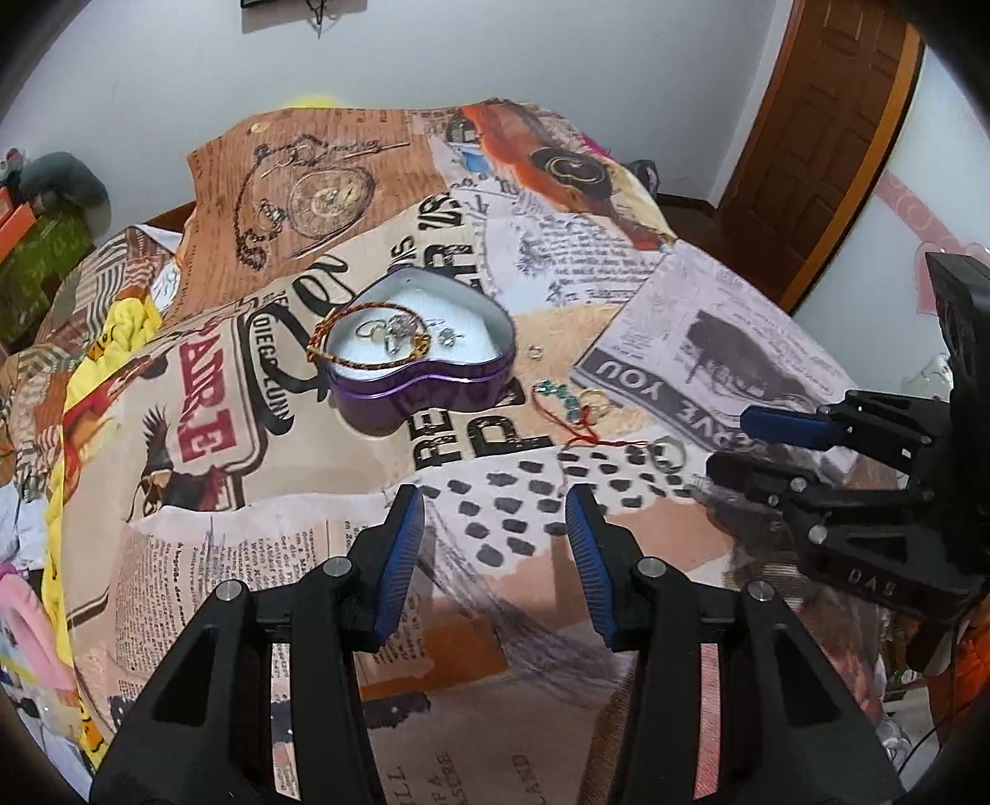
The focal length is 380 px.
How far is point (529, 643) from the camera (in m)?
0.118
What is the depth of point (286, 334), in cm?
23.5
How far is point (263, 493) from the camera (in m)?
0.168
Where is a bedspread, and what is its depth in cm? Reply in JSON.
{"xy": [250, 547], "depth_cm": 14.2}
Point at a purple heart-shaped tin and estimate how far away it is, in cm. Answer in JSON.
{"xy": [421, 366], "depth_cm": 17.8}
